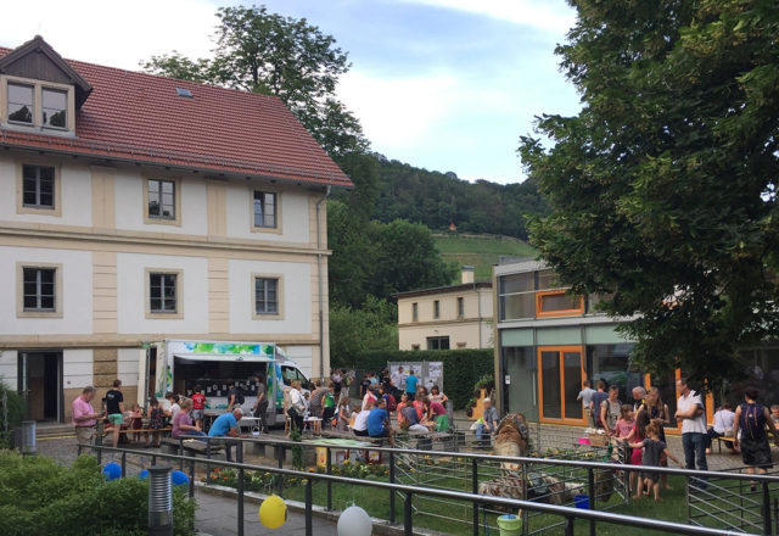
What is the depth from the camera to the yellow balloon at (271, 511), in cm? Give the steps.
Opposite edges: (273, 494), (273, 529)
Real span across the view ≈ 34.2 cm
Span in pixels = 529 - 494 = 35 px
Focal length ≈ 880 px
Distance = focal length × real span / span in pixels = 880 × 34.2 / 35 = 859.9 cm
